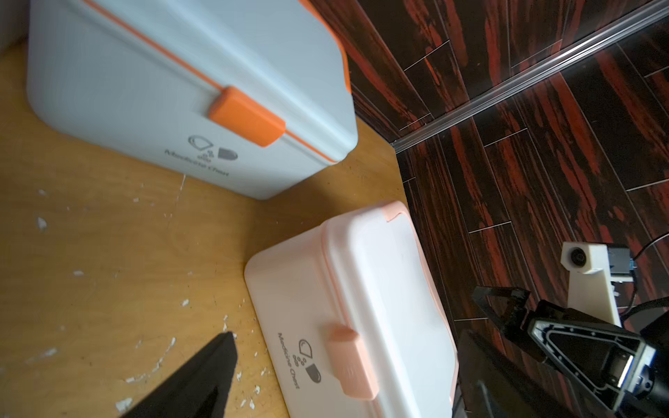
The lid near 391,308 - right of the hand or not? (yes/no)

Yes

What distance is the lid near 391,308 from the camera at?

19.5cm

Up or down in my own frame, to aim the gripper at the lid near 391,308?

Down

